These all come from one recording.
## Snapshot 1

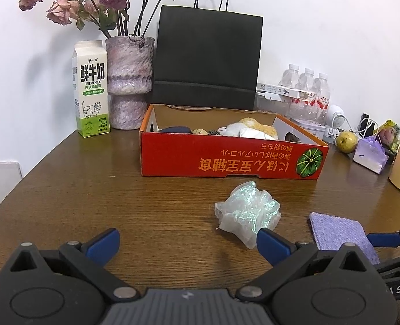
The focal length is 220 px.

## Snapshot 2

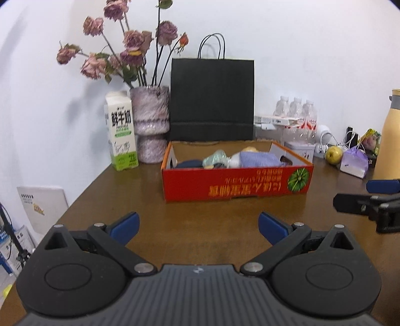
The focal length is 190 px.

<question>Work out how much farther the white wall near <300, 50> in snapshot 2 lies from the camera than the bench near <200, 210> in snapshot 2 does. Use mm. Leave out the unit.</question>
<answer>225</answer>
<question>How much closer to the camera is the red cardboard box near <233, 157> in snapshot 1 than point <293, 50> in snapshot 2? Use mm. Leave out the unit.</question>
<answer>240</answer>
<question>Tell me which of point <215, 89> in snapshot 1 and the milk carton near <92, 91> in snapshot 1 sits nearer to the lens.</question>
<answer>milk carton near <92, 91> in snapshot 1</answer>
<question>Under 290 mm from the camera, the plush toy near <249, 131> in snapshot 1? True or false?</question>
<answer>false</answer>
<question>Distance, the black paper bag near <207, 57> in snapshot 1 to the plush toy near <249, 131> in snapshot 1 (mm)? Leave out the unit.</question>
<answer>214</answer>
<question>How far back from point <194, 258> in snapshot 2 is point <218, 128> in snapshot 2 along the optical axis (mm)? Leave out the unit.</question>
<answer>323</answer>
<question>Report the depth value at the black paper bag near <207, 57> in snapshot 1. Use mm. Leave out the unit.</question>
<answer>472</answer>
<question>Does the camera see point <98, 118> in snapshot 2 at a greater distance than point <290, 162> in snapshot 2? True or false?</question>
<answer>true</answer>
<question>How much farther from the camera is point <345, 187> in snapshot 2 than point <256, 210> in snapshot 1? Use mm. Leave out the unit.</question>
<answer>201</answer>
